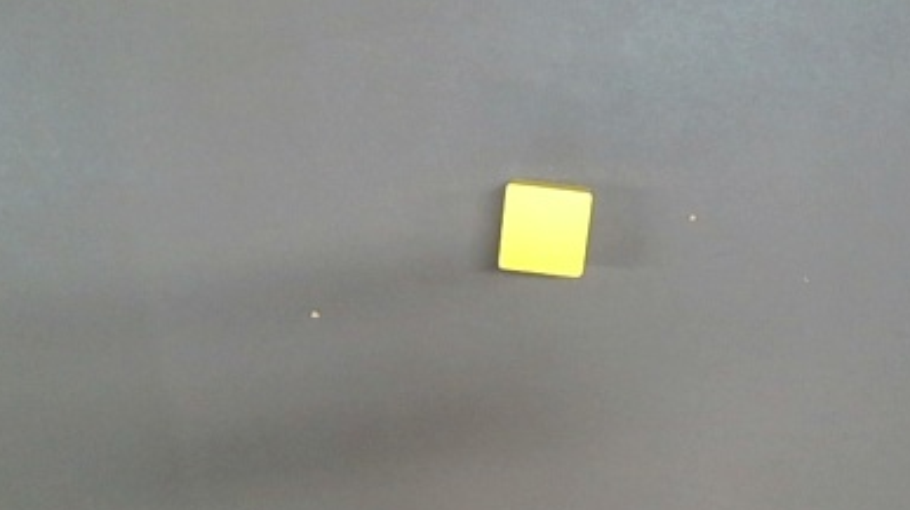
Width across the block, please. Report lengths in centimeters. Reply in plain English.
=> About 5.1 cm.
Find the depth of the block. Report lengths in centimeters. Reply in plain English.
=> The camera is 52.2 cm from the block.
